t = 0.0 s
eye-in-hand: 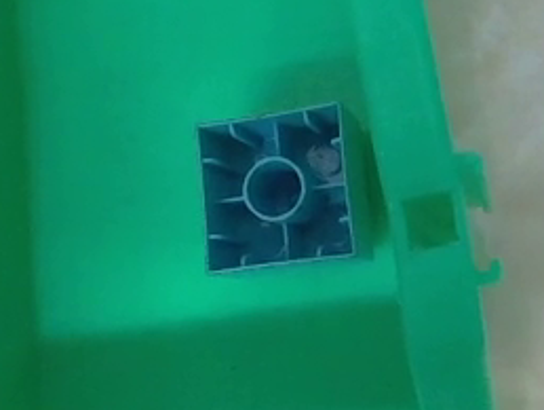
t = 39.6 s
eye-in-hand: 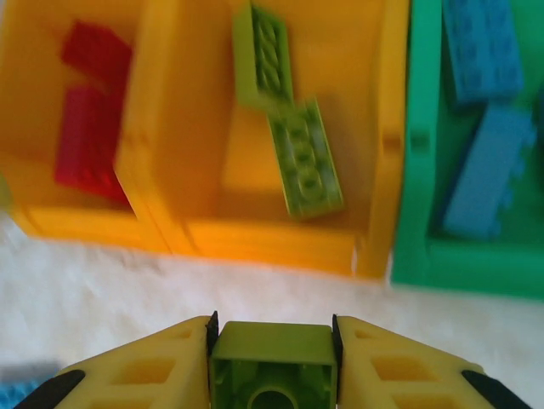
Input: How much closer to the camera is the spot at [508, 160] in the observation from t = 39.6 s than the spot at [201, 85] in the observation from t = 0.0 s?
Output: 4.8 centimetres.
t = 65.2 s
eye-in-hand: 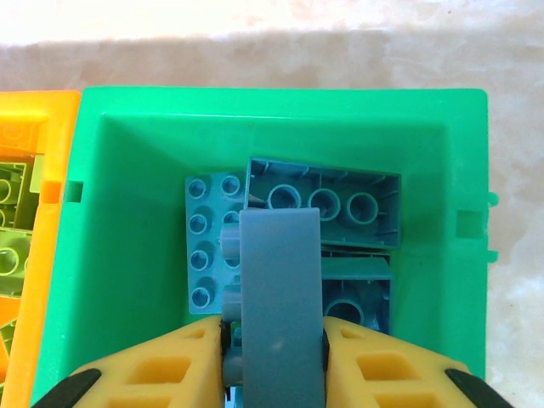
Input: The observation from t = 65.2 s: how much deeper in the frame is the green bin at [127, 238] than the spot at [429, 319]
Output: 3.1 centimetres.
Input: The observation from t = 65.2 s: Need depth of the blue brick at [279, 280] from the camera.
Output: 7.8 centimetres.
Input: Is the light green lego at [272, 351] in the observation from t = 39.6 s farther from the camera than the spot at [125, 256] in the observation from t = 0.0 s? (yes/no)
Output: No.
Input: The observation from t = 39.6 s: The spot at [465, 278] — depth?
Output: 14.8 centimetres.
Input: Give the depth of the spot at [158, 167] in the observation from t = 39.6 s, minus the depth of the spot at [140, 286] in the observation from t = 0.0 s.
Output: -3.7 centimetres.
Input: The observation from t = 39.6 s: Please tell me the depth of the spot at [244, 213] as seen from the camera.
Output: 22.1 centimetres.
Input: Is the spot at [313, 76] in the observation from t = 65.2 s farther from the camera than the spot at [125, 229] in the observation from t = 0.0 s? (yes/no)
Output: No.
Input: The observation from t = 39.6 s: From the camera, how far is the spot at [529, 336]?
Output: 17.0 centimetres.
